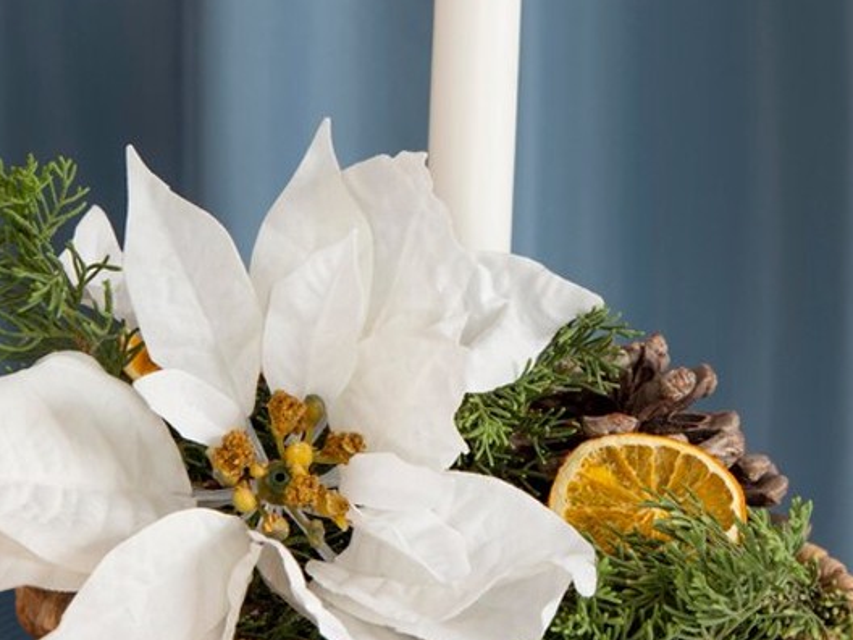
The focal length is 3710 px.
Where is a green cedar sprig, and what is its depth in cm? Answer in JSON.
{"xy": [701, 600], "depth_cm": 91.5}
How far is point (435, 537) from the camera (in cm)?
88.4
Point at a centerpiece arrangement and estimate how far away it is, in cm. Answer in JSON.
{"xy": [364, 496], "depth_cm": 90.1}
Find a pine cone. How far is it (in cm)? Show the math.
Position in the image: (674, 416)
Edges: (621, 375), (787, 488)
Size in pixels = √((787 - 621)² + (488 - 375)²) = 201 px
True size ≈ 5.5 cm
Depth = focal length · true size / size in pixels = 3710 · 5.5 / 201 = 101.5 cm
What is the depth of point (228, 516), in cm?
89.6
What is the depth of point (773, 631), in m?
0.93
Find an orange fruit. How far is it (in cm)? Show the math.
Position in the image: (638, 484)
Edges: (551, 488), (739, 484)
Size in pixels = √((739 - 551)² + (488 - 484)²) = 188 px
True size ≈ 4.9 cm
Depth = focal length · true size / size in pixels = 3710 · 4.9 / 188 = 96.7 cm
